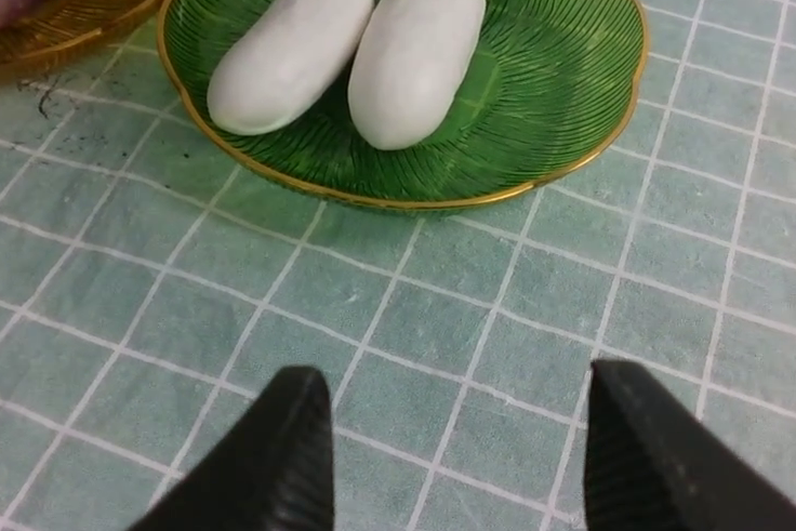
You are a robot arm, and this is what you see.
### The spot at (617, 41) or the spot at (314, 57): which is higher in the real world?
It's the spot at (314, 57).

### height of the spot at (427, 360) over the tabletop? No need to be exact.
It's 0 mm up.

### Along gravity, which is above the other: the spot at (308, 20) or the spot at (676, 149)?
It's the spot at (308, 20).

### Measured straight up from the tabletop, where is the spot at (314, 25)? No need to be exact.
It's 52 mm up.

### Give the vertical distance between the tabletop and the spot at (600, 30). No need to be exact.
Its height is 19 mm.

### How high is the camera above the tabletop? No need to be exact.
It's 375 mm up.

